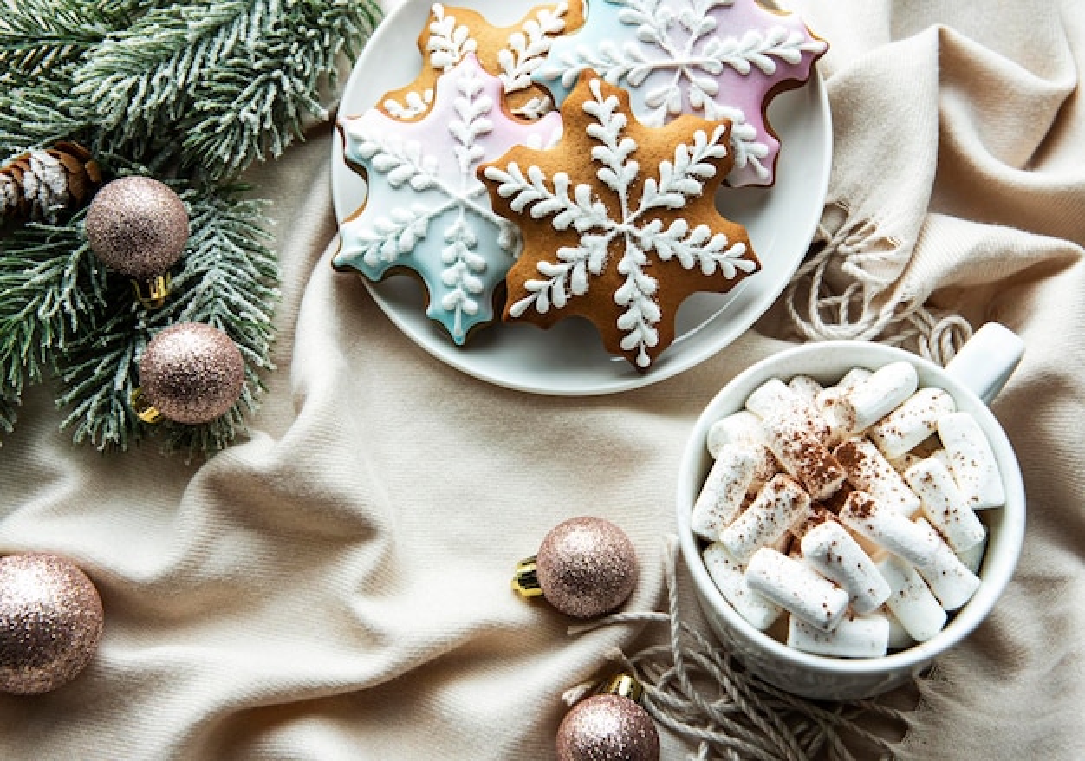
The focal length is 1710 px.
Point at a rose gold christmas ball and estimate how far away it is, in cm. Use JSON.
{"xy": [191, 373], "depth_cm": 53.5}
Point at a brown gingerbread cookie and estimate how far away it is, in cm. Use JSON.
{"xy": [617, 222], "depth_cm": 54.8}
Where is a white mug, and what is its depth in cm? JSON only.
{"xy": [1000, 524], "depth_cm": 50.9}
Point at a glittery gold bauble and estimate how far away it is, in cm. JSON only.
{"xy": [586, 567], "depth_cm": 54.0}
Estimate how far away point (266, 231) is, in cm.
58.3
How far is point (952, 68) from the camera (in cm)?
59.2
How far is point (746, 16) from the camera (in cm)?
55.6
